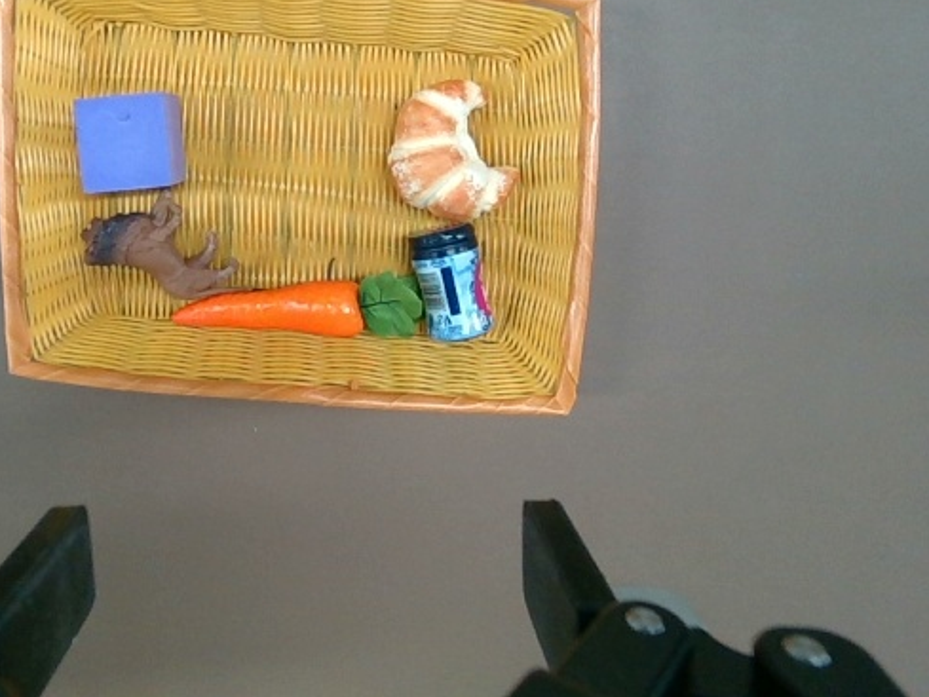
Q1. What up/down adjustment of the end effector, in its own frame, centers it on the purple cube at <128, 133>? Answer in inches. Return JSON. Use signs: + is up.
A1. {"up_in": 3.8}

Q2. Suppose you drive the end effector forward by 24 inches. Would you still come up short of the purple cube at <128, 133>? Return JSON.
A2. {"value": false}

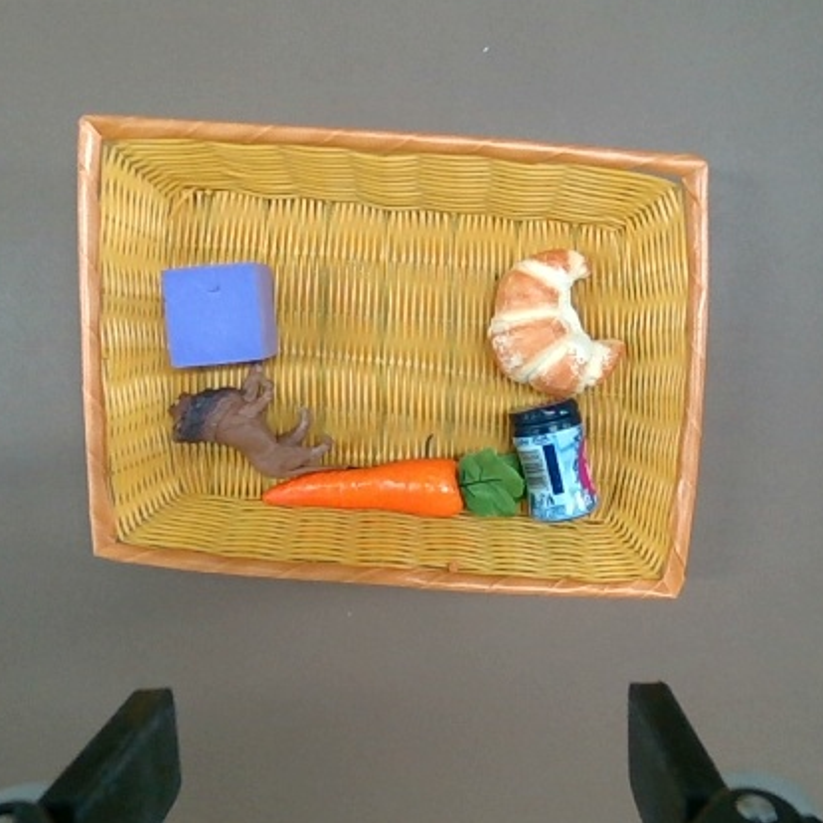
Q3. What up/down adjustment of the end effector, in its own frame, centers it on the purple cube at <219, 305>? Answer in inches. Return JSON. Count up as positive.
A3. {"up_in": 3.6}

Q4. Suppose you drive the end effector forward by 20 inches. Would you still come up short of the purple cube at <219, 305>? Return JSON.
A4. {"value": false}

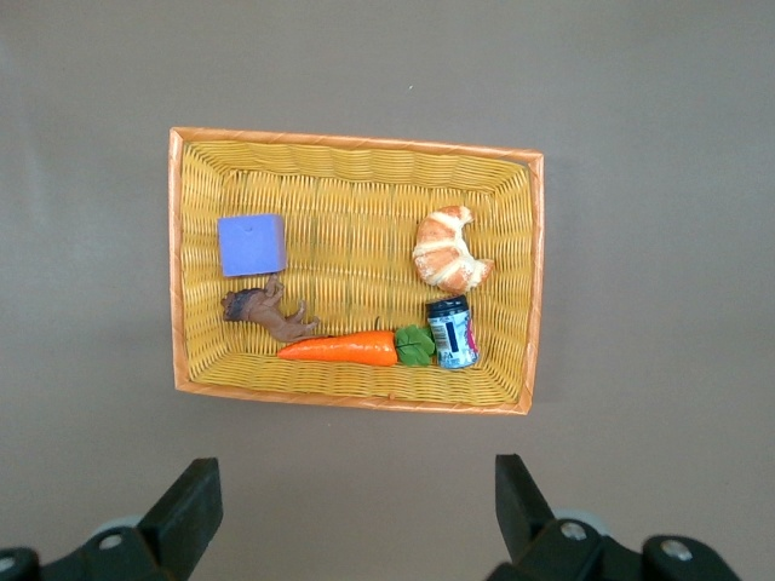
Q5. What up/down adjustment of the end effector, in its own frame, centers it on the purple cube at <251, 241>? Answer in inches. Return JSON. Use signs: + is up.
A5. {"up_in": 2.9}

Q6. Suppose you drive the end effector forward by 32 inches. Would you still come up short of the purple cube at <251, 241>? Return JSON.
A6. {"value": false}

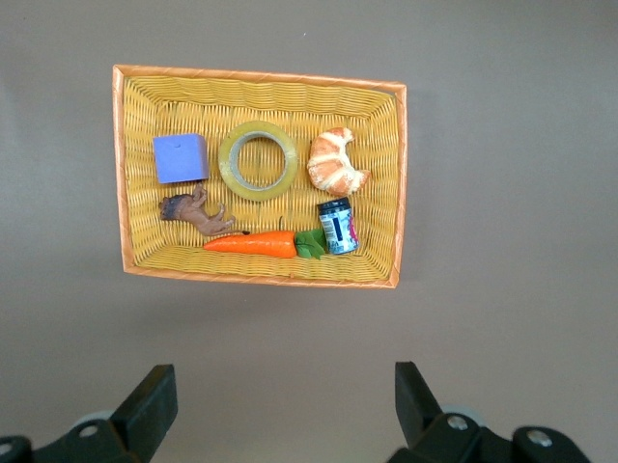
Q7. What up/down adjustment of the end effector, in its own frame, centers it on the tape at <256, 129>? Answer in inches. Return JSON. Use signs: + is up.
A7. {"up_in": 6.3}

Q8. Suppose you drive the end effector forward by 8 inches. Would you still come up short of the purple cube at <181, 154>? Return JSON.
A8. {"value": true}

